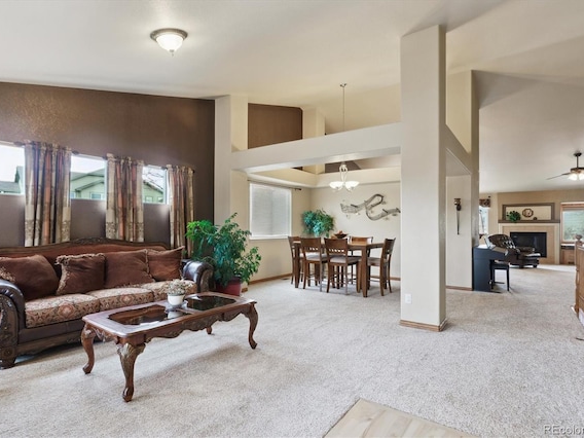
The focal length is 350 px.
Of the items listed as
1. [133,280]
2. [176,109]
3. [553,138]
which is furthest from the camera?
[553,138]

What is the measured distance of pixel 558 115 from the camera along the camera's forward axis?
6874 mm

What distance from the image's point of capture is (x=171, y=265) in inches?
189

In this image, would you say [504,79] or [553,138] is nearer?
[504,79]

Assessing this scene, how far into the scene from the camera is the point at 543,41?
4.61 metres

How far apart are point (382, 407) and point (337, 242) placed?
12.8 feet

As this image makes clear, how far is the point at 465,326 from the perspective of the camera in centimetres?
428

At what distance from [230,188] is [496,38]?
4.42 meters

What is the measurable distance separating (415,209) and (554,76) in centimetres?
361

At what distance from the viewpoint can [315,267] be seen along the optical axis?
23.9ft

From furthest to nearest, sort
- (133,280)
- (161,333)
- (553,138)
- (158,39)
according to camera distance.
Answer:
(553,138) > (133,280) > (158,39) > (161,333)

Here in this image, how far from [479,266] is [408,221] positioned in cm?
315

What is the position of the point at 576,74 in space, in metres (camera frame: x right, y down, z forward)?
(4.32, -2.20, 5.44)

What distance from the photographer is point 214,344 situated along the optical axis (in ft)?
11.5

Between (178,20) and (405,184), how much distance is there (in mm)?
3053

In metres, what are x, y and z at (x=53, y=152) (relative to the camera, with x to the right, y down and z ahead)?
(-2.92, -0.81, 4.17)

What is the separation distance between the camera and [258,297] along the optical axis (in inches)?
228

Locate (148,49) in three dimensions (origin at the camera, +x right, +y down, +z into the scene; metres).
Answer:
(-1.56, -1.83, 3.72)

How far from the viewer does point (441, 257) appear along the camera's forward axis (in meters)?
4.23

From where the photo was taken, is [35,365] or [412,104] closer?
[35,365]

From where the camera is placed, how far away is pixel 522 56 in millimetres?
5057

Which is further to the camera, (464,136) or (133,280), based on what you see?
(464,136)

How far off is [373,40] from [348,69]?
3.08 ft
